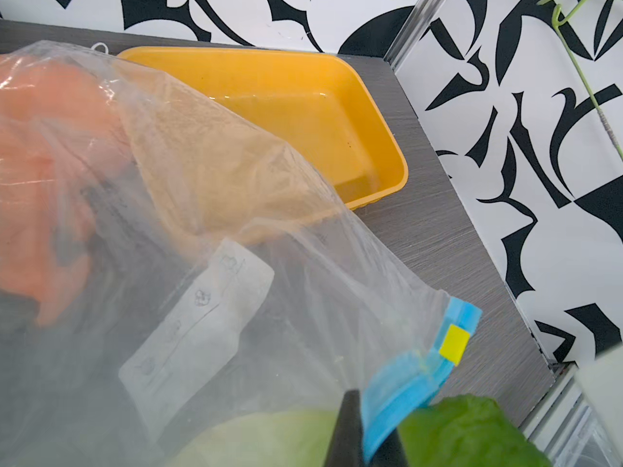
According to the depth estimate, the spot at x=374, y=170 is 52.6cm from the camera.
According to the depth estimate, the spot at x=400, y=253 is 51.4cm from the camera.
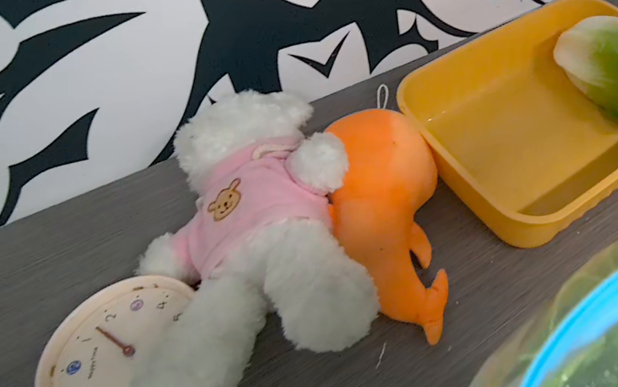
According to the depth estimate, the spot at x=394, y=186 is 45.2cm from the camera.
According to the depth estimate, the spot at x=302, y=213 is 43.7cm from the camera.
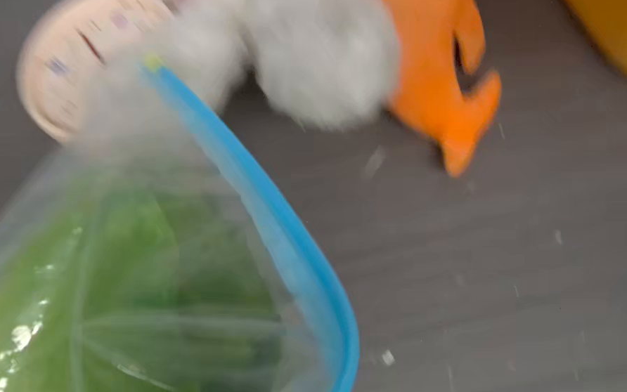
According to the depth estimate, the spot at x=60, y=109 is 31.0cm from the camera.
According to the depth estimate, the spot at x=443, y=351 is 27.8cm from the camera.
